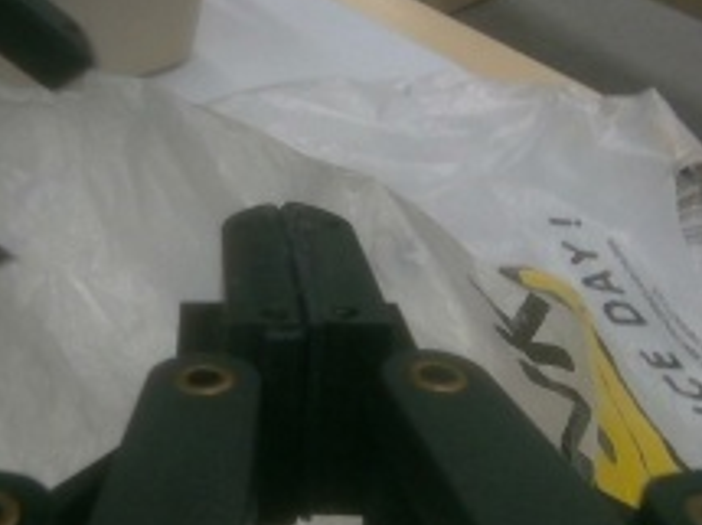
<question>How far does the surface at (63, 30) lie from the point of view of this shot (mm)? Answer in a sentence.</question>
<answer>The surface at (63, 30) is at a depth of 189mm.</answer>
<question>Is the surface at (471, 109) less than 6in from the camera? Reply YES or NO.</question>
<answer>NO</answer>
